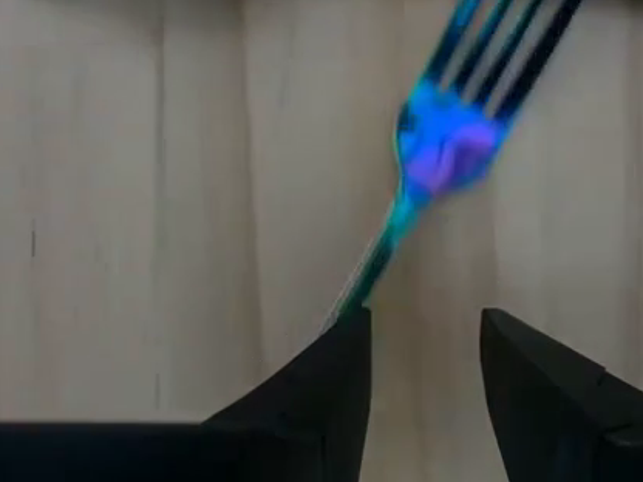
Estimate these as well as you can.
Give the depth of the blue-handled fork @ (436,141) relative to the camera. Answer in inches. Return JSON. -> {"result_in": 4.5}
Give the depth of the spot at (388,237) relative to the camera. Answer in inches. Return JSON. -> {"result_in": 4.7}
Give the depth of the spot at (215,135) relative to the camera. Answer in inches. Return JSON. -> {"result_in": 5.0}
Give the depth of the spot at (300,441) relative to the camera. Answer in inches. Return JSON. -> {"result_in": 1.9}
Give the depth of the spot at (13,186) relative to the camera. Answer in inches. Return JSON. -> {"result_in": 5.3}
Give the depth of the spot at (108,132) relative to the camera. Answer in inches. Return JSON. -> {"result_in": 5.1}
